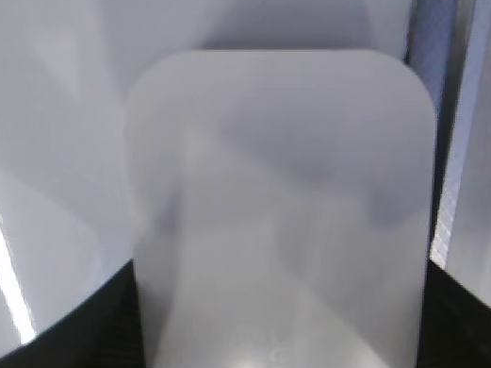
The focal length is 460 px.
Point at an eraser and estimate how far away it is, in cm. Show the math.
Position in the image: (282, 244)
Opposite edges: (135, 236), (427, 236)
Apparent size = 427 - 135 = 292 px
Physical size ≈ 6.1 cm
Distance = focal length · physical size / apparent size = 460 · 6.1 / 292 = 9.6 cm
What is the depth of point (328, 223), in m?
0.096
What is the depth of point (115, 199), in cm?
13.3
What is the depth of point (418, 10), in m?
0.113
